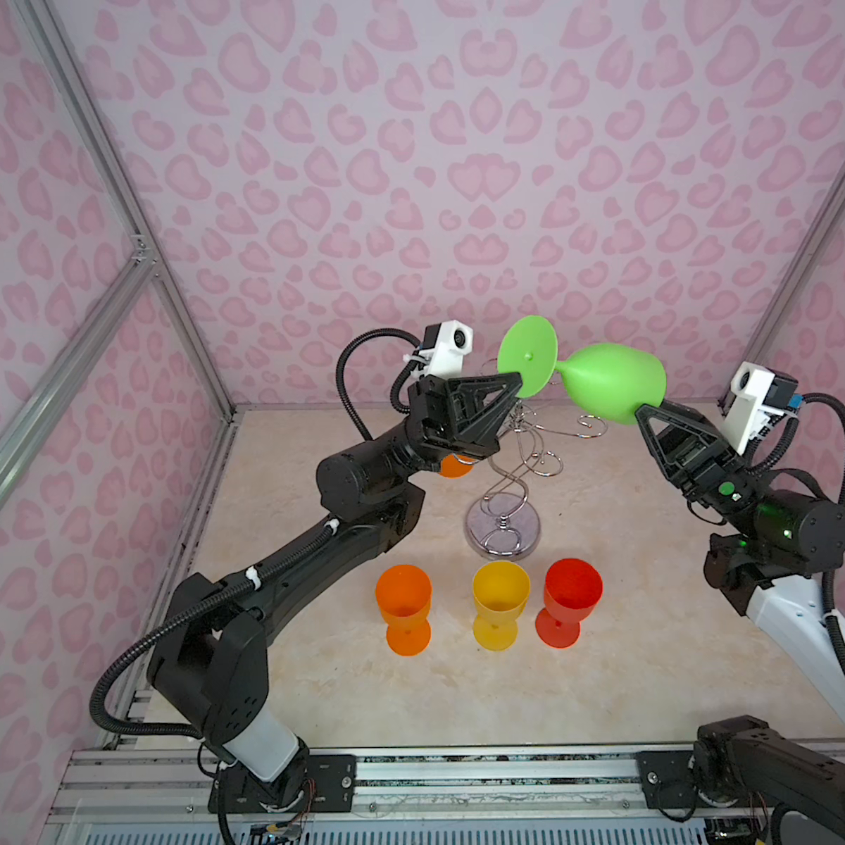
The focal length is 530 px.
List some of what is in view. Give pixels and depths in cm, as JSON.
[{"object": "yellow plastic wine glass", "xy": [501, 593], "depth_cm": 83.0}, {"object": "red plastic wine glass", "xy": [573, 586], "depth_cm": 79.1}, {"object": "aluminium base rail", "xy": [515, 797], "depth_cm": 73.9}]
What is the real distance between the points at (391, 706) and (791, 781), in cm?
52.7
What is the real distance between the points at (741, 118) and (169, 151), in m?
0.901
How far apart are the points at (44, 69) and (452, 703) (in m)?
1.079
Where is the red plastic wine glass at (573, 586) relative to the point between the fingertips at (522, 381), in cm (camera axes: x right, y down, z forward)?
11.8, 27.0, 30.3
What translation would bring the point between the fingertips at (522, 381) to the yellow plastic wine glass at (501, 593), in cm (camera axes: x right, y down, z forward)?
1.3, 29.0, 34.1
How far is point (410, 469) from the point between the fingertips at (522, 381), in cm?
15.9
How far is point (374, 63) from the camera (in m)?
0.768
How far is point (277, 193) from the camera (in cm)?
89.7
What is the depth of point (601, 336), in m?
1.127
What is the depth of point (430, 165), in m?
0.873
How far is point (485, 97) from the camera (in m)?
0.801
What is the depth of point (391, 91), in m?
0.794
